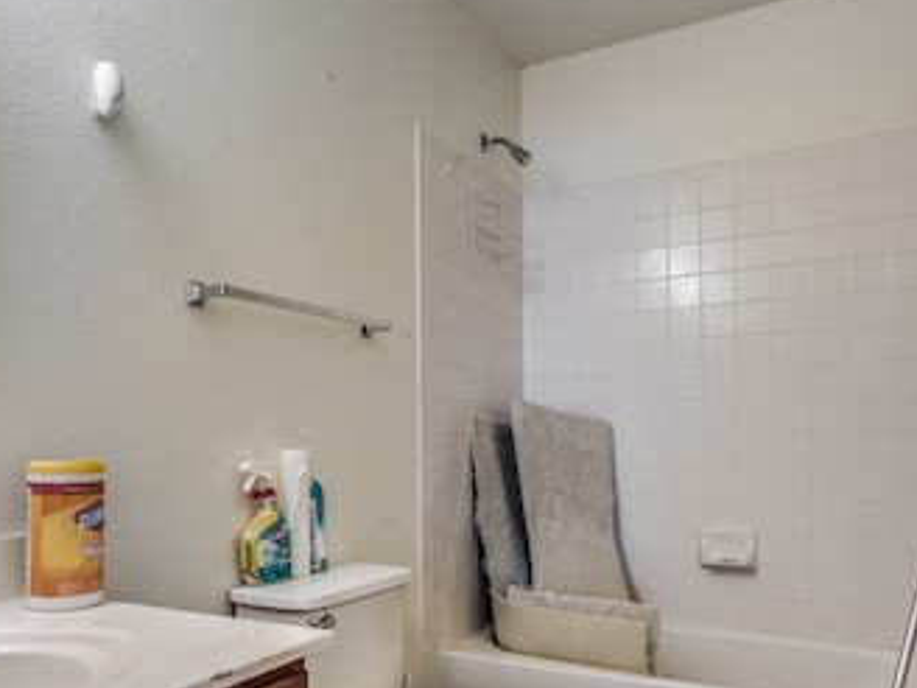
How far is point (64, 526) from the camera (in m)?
1.089
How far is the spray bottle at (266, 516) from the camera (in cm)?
158.6
